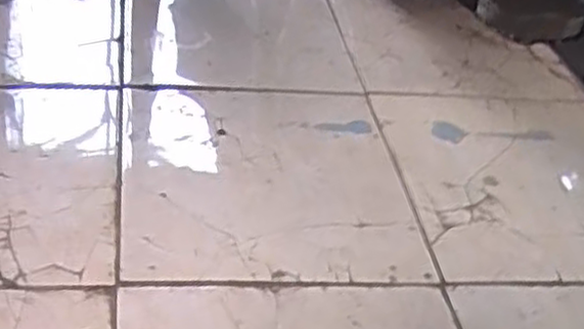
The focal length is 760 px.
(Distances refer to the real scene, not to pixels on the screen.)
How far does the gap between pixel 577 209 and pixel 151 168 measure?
0.600 meters

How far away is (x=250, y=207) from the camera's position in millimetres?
1017

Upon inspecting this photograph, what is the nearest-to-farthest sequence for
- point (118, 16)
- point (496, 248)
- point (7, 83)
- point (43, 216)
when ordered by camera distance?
point (43, 216), point (496, 248), point (7, 83), point (118, 16)

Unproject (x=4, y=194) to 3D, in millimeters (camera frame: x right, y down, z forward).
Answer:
(-382, 40, 978)

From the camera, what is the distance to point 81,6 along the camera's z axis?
4.704 feet

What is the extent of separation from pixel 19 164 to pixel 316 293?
1.445ft

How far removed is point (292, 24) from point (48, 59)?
46.1 cm

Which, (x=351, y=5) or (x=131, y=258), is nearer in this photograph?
(x=131, y=258)

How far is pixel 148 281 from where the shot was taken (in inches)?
35.71

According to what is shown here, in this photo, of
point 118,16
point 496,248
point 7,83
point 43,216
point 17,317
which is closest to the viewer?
point 17,317

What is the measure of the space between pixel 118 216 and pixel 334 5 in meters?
0.757

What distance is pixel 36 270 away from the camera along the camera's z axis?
0.881 meters

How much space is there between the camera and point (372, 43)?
142.4 cm

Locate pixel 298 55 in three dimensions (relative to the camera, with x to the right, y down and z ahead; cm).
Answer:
(0.9, -19.2, 134.8)

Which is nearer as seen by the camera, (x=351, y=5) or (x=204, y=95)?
(x=204, y=95)

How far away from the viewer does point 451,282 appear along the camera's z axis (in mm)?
993

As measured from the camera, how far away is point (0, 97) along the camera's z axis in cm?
113.4

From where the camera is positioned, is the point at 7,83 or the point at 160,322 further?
the point at 7,83

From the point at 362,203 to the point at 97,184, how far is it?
36.2 centimetres

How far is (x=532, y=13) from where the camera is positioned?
1.472 meters

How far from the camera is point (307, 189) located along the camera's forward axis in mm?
1074

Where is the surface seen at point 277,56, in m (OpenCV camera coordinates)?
(-0.027, -0.190, 1.342)

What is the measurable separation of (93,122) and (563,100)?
78.3 centimetres
